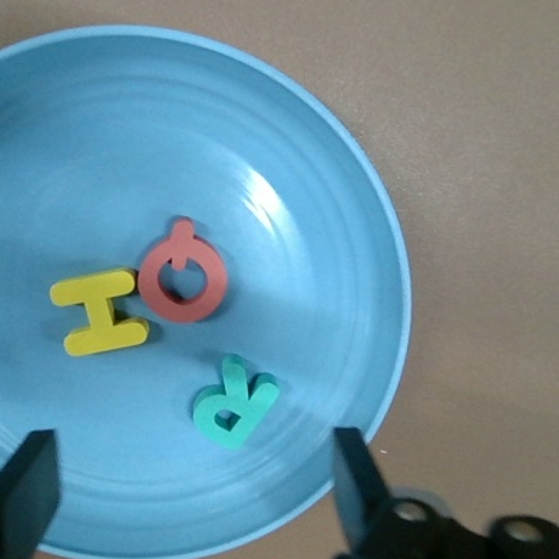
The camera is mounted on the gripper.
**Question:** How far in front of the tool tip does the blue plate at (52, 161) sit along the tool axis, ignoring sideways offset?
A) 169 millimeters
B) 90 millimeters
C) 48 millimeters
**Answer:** C) 48 millimeters

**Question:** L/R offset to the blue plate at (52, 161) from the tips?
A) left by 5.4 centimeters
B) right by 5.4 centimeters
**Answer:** A) left by 5.4 centimeters

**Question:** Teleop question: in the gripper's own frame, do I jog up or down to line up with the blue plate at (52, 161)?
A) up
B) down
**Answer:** A) up

